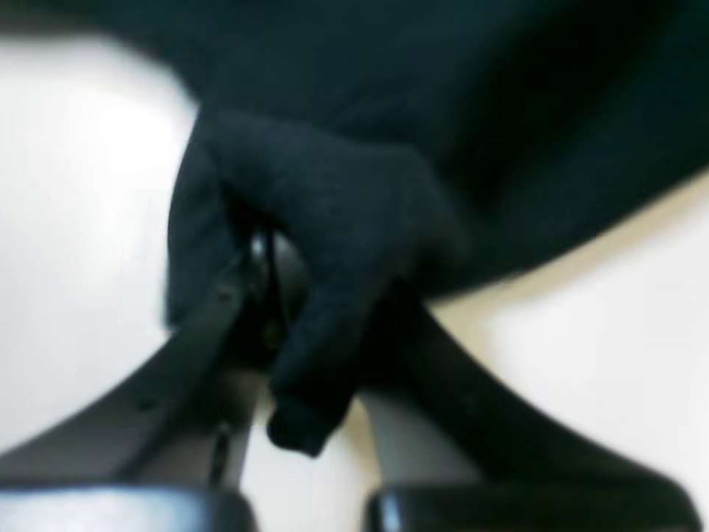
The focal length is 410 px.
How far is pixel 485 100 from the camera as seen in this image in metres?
0.12

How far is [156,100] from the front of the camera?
0.15 m

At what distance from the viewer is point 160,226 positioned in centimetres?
14.1

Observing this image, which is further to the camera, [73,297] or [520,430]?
[73,297]

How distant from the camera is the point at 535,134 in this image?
4.94 inches

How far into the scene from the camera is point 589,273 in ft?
0.42

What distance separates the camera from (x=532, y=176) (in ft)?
0.41

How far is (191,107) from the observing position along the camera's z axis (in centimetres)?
14.4

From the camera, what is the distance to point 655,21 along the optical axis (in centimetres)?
12.8

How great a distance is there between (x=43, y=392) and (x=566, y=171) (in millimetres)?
189

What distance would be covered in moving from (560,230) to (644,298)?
3.2cm

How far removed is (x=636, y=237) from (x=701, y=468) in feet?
0.21

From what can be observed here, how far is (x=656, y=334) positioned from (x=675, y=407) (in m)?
0.02

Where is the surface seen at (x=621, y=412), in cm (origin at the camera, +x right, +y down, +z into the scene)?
(7.5, 4.1, 12.2)

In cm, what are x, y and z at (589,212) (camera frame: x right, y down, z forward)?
(6.6, -1.5, 12.2)

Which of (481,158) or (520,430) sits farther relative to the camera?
(481,158)

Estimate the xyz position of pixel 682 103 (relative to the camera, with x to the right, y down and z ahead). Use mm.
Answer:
(93, -46, 124)

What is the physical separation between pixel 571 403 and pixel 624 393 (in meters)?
0.01

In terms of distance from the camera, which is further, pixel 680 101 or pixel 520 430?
pixel 680 101

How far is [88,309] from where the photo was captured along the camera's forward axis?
13.9cm

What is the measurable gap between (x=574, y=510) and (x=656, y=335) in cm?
10.7
